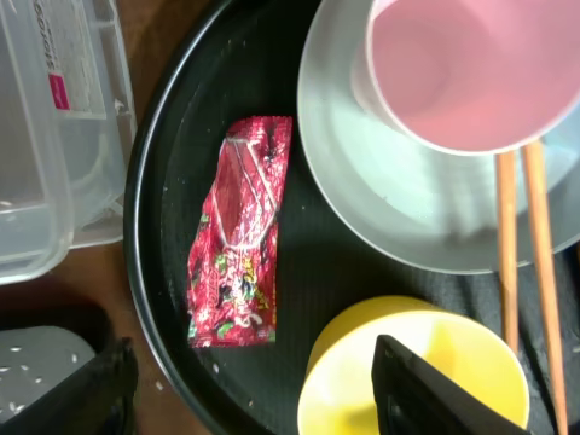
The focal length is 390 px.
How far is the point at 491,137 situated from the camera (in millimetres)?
145

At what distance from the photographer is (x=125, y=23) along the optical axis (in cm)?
20.4

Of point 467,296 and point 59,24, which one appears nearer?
point 59,24

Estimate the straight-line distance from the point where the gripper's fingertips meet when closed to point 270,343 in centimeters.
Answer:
16.0

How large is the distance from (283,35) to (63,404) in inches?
7.82

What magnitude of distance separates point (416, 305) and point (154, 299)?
150mm

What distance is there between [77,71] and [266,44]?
9.8cm

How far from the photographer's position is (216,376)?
249mm

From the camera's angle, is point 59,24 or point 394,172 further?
point 394,172

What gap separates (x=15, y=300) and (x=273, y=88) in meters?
0.206

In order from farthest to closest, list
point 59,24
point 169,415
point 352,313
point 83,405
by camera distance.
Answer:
point 169,415, point 352,313, point 59,24, point 83,405

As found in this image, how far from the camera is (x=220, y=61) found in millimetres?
209

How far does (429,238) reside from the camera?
232mm

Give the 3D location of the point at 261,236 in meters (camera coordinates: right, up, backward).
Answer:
(-0.016, -0.010, -0.219)

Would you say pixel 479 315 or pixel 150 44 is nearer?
pixel 150 44

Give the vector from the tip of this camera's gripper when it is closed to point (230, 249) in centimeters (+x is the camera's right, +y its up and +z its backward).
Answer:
(-2.5, 1.6, -12.4)

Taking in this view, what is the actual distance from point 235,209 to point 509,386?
6.95 inches

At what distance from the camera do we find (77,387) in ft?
0.215

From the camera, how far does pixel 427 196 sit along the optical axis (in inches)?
9.06

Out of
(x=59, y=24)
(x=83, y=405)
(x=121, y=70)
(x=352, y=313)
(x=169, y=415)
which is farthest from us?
(x=169, y=415)

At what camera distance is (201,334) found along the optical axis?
235 mm

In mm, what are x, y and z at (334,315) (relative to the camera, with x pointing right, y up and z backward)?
(27, -61, -247)

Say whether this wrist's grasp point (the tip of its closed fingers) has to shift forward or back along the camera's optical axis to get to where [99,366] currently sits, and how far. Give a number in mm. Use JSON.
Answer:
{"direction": "back", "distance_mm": 21}

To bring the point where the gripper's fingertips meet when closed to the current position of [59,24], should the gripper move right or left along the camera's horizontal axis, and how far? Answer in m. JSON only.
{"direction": "left", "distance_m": 0.076}

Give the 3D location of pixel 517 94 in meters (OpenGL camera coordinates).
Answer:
(0.082, 0.044, -0.148)

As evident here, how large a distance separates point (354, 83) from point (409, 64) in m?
0.032

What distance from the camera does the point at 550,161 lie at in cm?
22.8
